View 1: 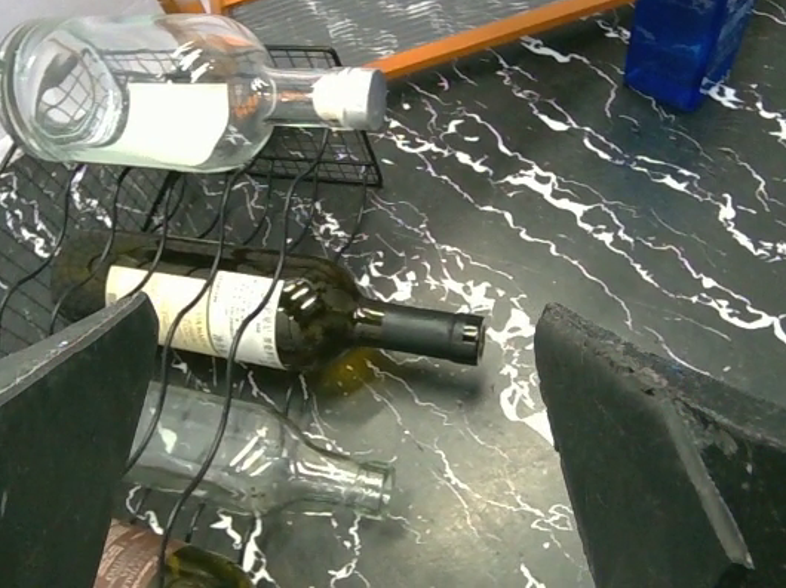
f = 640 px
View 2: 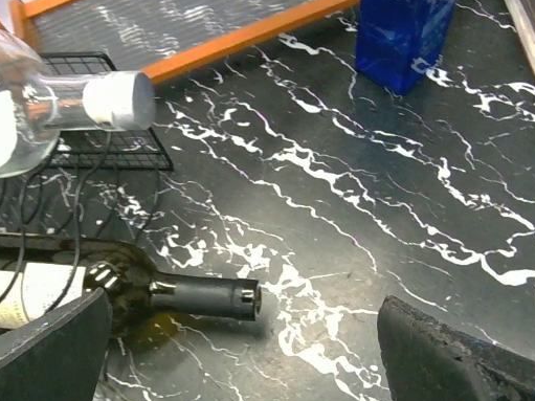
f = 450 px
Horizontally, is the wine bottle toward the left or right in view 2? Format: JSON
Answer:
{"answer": "left"}
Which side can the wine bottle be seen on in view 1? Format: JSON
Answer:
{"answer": "left"}
